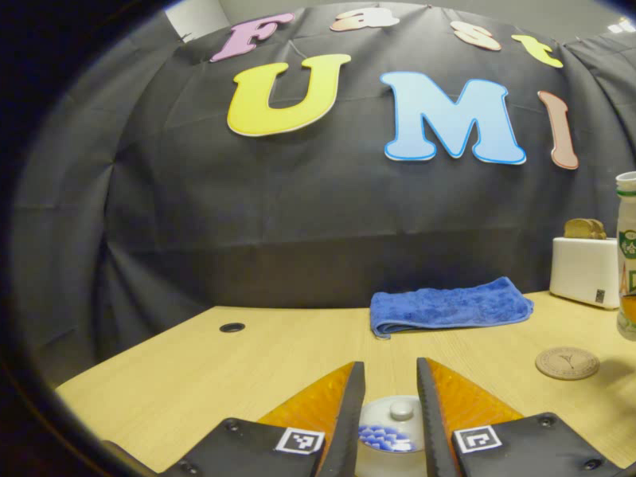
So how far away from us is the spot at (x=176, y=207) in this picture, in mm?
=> 657 millimetres.
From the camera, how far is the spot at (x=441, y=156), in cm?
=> 56.6 centimetres.
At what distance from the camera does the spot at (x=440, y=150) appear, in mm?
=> 567 millimetres.
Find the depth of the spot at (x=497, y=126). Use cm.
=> 52.3 centimetres.
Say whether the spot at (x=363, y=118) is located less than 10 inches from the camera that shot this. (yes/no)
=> No.
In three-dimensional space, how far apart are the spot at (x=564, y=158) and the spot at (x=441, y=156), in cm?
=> 45.2 centimetres.
